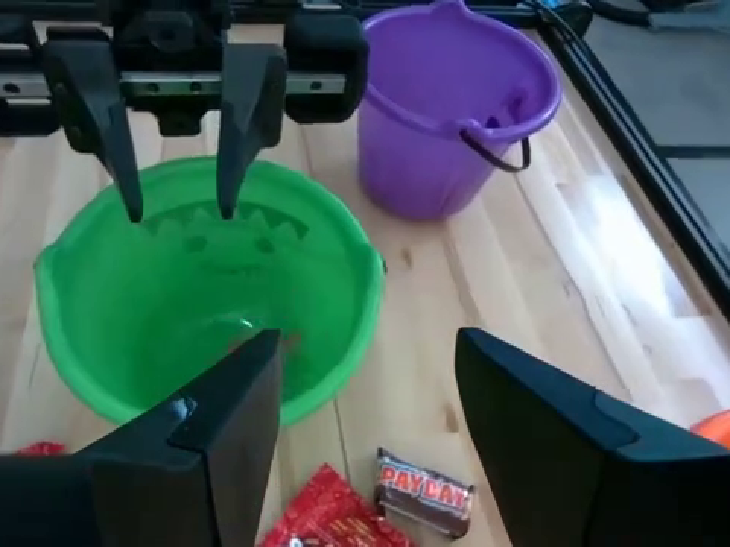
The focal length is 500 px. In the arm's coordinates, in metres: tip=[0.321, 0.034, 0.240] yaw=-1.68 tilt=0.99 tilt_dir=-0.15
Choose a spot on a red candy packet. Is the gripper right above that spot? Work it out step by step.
Red candy packet: at (329, 518)
Spot straight below the gripper: (329, 530)
Gap right in the picture ~ -0.001 m
Gap up in the picture ~ 0.007 m
Picture right, in the arm's axes = (cos(yaw), sin(yaw)) = (cos(-1.68), sin(-1.68)) = (-0.109, -0.994)
Picture up, in the arm's axes = (-sin(yaw), cos(yaw)) = (0.994, -0.109)
Move = gap right * picture right + gap up * picture up = -0.001 * (-0.109, -0.994) + 0.007 * (0.994, -0.109) = (0.007, 0.000) m
Goal = tip + move = (0.321, 0.034) + (0.007, 0.000) = (0.328, 0.034) m
Length of the move = sqrt(0.007**2 + 0.000**2) = 0.007 m
Lined up (within 0.02 m)? 0.007 < 0.02, so yes
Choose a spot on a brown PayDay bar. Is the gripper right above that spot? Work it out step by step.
Brown PayDay bar: at (417, 491)
Spot straight below the gripper: (329, 530)
Gap right in the picture ~ 0.054 m
Gap up in the picture ~ 0.021 m
Picture right, in the arm's axes = (cos(yaw), sin(yaw)) = (cos(-1.68), sin(-1.68)) = (-0.109, -0.994)
Picture up, in the arm's axes = (-sin(yaw), cos(yaw)) = (0.994, -0.109)
Move = gap right * picture right + gap up * picture up = 0.054 * (-0.109, -0.994) + 0.021 * (0.994, -0.109) = (0.015, -0.056) m
Goal = tip + move = (0.321, 0.034) + (0.015, -0.056) = (0.336, -0.022) m
Length of the move = sqrt(0.015**2 + (-0.056)**2) = 0.058 m
Lined up (within 0.02 m)? 0.058 >= 0.02, so no
